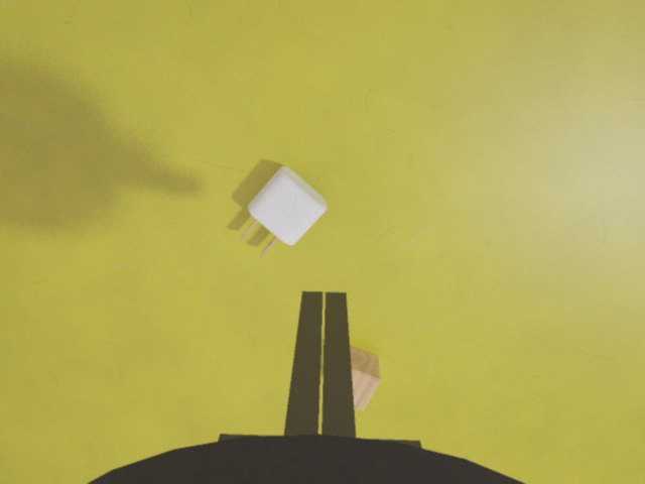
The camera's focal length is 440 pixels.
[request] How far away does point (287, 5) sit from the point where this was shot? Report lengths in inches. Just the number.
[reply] 7.3
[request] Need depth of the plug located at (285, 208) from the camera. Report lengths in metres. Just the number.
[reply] 0.198
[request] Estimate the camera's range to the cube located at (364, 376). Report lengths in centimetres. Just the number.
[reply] 22.1
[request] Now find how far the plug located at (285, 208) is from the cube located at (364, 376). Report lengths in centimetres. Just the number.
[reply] 9.4
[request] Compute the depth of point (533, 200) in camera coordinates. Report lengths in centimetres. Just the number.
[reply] 20.9
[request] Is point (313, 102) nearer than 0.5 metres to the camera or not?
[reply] Yes
